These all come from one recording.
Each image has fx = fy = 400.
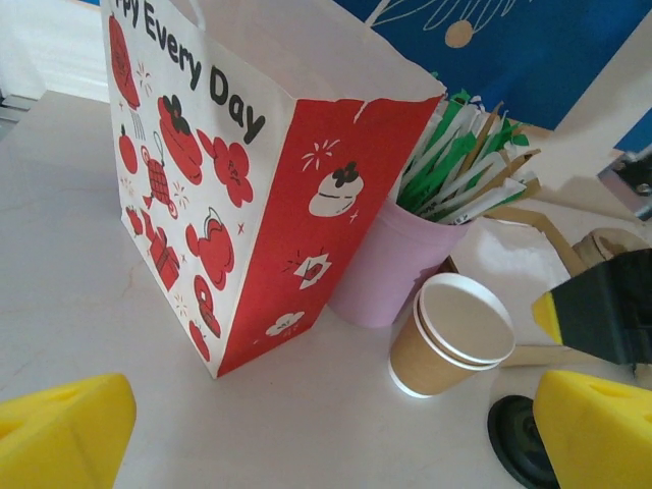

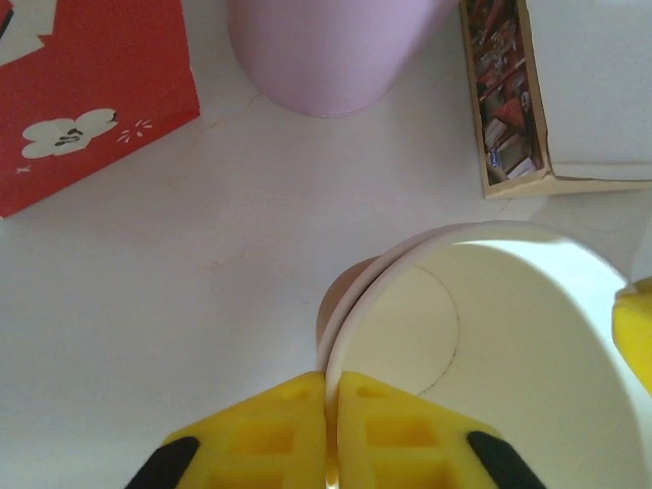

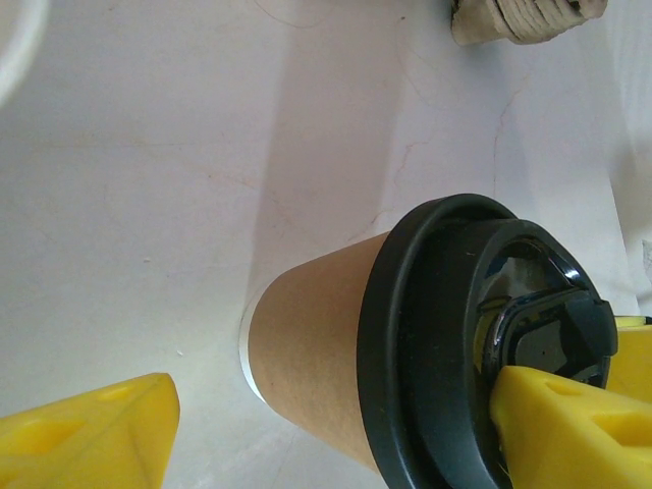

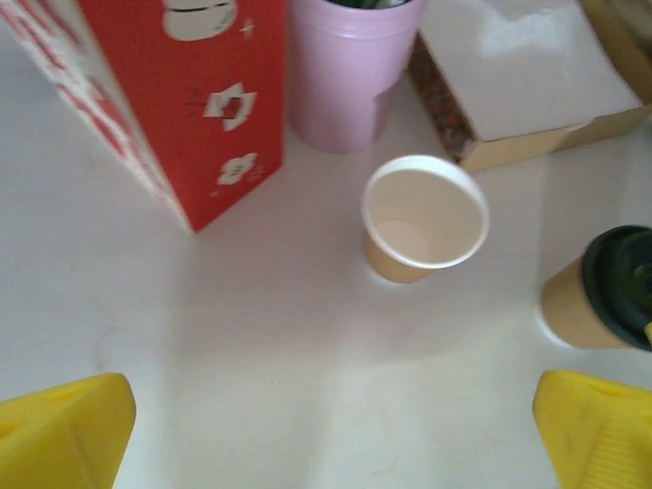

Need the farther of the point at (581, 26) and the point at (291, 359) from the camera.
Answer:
the point at (581, 26)
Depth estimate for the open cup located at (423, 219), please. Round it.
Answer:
roughly 35 cm
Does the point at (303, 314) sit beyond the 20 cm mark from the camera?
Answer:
yep
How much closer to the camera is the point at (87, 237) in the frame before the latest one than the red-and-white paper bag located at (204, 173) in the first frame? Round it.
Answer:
13 cm
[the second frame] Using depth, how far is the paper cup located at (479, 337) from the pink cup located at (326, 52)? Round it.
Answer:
roughly 13 cm
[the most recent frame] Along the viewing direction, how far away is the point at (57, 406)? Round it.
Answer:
roughly 8 cm
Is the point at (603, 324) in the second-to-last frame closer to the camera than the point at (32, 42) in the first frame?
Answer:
yep
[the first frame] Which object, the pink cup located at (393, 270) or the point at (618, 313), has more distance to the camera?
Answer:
the pink cup located at (393, 270)
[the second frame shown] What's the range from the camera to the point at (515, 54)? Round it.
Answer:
roughly 21 cm
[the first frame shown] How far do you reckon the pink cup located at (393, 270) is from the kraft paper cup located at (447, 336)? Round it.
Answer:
roughly 8 cm
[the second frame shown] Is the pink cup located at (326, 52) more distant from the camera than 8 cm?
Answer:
yep
